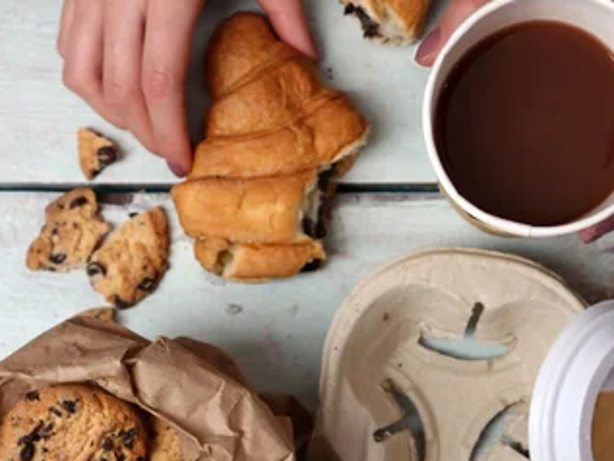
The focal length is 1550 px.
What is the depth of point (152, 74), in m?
0.59
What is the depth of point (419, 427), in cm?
63.6
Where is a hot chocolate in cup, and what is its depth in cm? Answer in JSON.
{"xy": [613, 41], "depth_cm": 54.0}
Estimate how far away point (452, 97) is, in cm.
55.0
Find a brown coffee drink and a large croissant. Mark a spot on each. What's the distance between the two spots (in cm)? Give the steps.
Brown coffee drink: pixel (537, 124), depth ≈ 54.6 cm
Large croissant: pixel (266, 155), depth ≈ 59.3 cm
Difference in the image plane ≈ 9.7 cm
Depth difference = 59.3 − 54.6 = 4.7 cm
Straight-line distance = √(difference in the image plane² + depth difference²) = √(9.7² + 4.7²) = 10.8 cm
